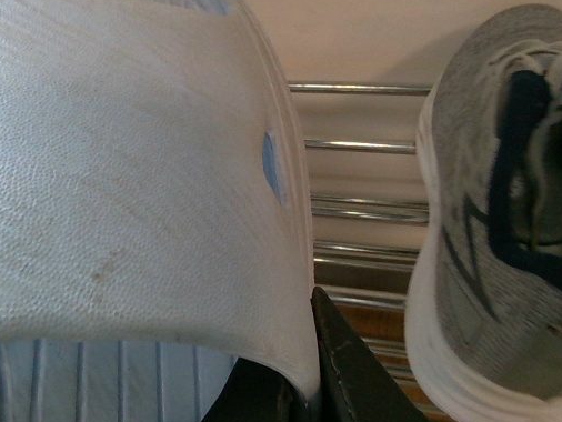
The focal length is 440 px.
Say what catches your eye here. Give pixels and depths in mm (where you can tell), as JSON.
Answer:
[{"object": "shoe rack", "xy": [352, 144]}, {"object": "white slide", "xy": [97, 176], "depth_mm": 62}]

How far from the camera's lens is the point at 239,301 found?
6.5cm

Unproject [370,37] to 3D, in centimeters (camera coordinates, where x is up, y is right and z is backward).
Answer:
(13.2, 6.8, -33.4)

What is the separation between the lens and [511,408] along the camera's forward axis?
0.197 meters

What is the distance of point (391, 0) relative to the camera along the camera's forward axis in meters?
0.310

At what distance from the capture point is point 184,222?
0.064 m

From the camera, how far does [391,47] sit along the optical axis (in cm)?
33.9

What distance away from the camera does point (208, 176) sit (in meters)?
0.068

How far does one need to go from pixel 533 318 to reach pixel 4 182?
0.541 feet

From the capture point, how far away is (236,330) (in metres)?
0.063

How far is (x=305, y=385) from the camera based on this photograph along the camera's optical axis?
0.070 metres

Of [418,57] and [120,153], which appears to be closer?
[120,153]

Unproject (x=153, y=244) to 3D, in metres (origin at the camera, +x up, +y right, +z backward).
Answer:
(-0.005, -0.018, -0.061)

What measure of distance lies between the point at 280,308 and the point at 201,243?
0.057 feet

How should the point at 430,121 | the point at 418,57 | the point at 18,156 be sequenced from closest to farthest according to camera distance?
the point at 18,156 < the point at 430,121 < the point at 418,57

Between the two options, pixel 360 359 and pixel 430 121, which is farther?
pixel 430 121

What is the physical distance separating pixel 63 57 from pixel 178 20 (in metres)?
0.024

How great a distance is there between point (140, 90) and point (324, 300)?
51 mm
